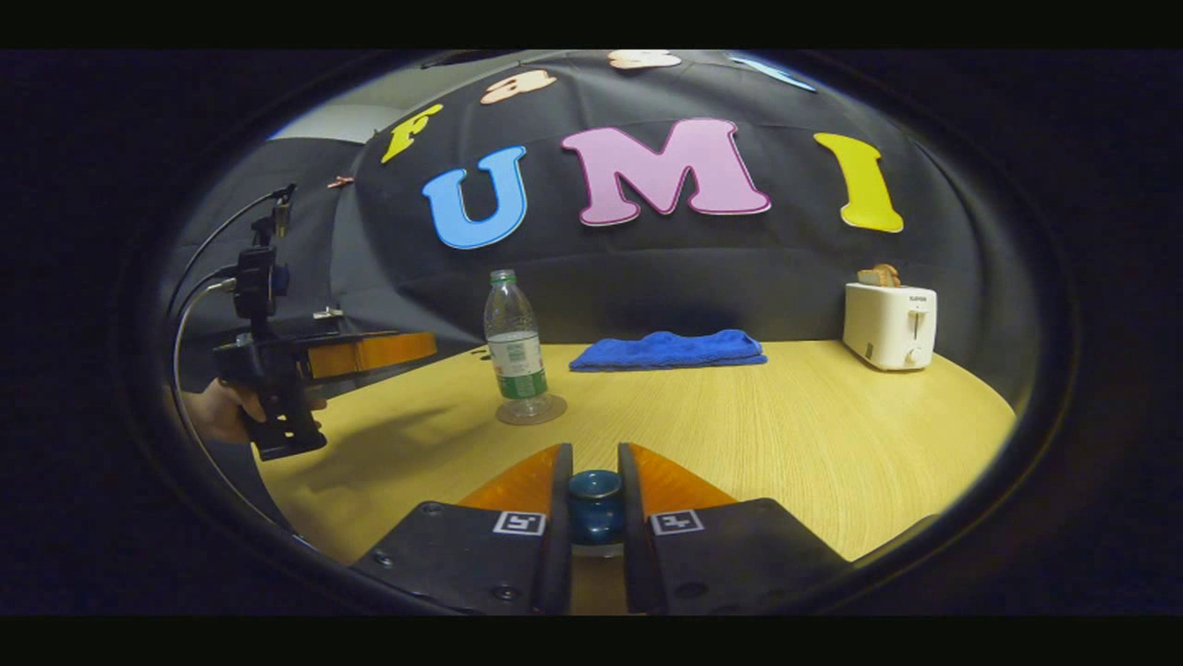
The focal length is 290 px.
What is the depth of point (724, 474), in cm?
21.8
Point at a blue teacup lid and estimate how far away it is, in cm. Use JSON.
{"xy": [593, 484], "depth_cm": 10.3}
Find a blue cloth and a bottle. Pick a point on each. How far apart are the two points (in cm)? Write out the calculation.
Blue cloth: pixel (663, 350), depth ≈ 55.0 cm
Bottle: pixel (511, 326), depth ≈ 34.6 cm
Offset across the image ≈ 23.5 cm
Depth offset = 55.0 - 34.6 = 20.4 cm
Straight-line distance = √(offset across the image² + depth offset²) = √(23.5² + 20.4²) = 31.1 cm
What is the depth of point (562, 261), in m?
0.620
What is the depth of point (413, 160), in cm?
61.8
